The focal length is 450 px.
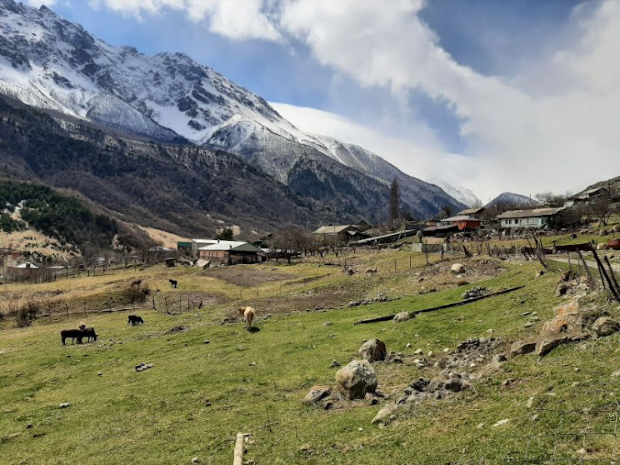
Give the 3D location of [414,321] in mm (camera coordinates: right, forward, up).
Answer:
(6502, 28188, -5518)

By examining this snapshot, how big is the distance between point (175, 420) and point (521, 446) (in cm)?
1285

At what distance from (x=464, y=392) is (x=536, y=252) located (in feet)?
113

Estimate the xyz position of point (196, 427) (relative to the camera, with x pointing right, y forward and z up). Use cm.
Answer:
(-412, 1644, -708)

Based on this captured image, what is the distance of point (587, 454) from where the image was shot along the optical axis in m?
8.78

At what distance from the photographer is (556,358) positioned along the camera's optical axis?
14617mm

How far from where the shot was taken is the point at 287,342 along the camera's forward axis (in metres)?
28.6

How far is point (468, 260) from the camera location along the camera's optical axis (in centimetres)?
5478

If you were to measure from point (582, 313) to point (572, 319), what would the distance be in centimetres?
60

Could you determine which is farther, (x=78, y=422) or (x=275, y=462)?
(x=78, y=422)

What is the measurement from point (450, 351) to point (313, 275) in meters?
57.8

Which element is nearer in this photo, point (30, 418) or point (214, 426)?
point (214, 426)

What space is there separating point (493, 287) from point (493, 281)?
3106 millimetres

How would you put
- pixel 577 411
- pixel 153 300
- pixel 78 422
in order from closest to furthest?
1. pixel 577 411
2. pixel 78 422
3. pixel 153 300

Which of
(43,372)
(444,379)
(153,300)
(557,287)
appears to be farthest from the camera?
(153,300)

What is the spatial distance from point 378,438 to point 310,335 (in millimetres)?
17619

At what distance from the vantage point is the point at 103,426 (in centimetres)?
1841

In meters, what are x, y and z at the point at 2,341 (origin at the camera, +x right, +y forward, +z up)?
(-30.50, 44.91, -10.77)

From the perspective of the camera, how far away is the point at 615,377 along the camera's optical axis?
1157 cm

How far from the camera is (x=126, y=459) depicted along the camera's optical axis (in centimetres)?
1478

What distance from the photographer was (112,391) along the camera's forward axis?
23.2 metres

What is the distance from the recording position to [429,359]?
2023cm

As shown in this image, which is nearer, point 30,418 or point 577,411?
point 577,411
